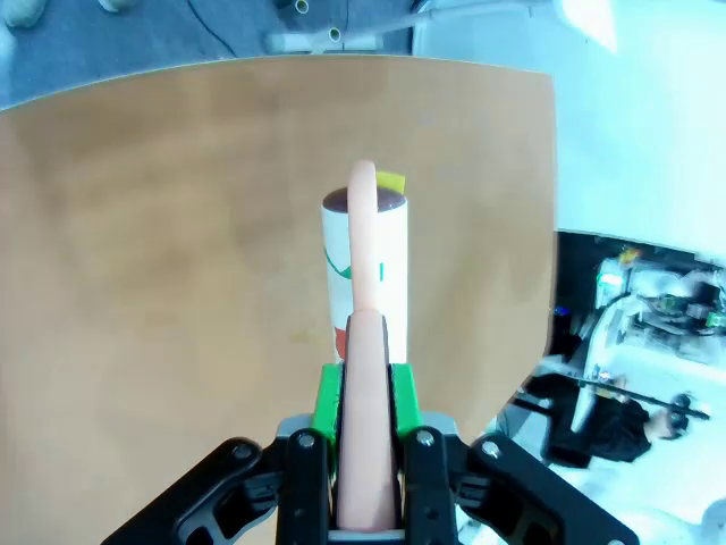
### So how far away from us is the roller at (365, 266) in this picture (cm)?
15

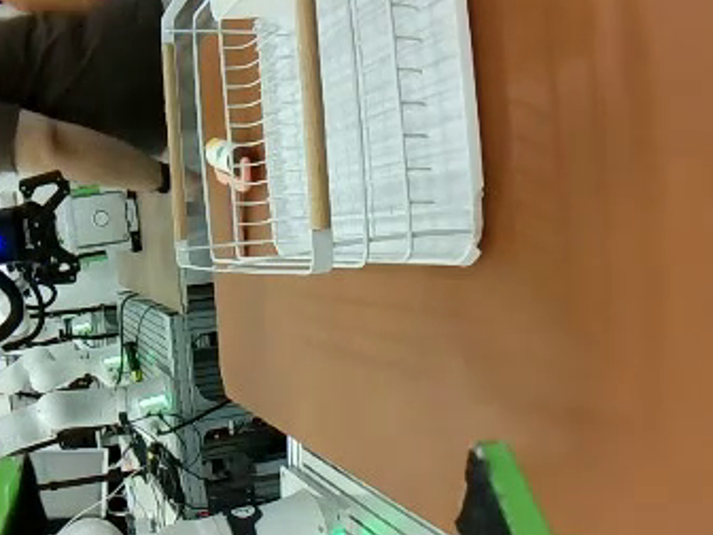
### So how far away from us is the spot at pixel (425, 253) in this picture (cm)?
68

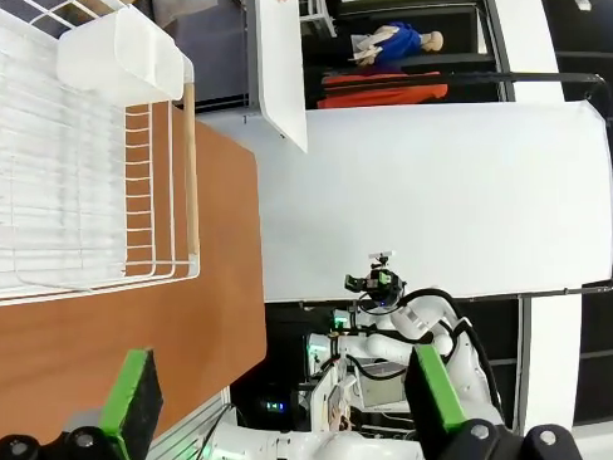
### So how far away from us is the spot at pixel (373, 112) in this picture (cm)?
183

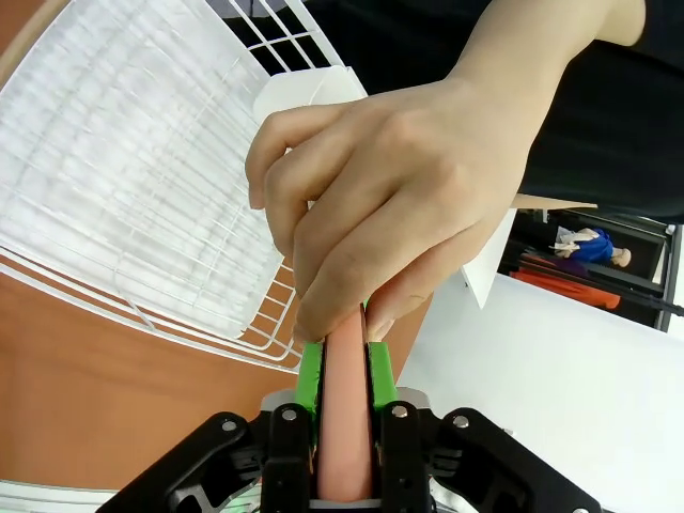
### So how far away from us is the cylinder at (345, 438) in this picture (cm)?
10

